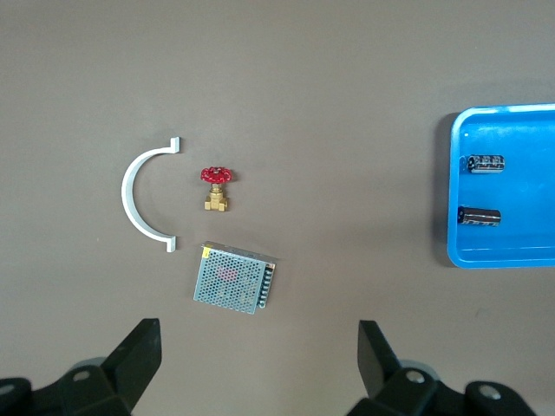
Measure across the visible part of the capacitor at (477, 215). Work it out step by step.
Physical size ≈ 6.8 cm
Edge pixels: (457, 215), (501, 217)
Size in the image = √((501 − 457)² + (217 − 215)²) = 44 px
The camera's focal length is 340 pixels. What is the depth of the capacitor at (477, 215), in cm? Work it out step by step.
Depth = focal length × physical size ÷ size in the image = 340 × 6.8 ÷ 44 = 52.5 cm
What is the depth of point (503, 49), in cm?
53.6
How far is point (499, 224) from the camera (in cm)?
57.8
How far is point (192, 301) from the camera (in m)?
0.625
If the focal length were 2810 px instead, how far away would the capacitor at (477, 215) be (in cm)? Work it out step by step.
Depth = focal length × physical size ÷ size in the image = 2810 × 6.8 ÷ 44 = 434.3 cm
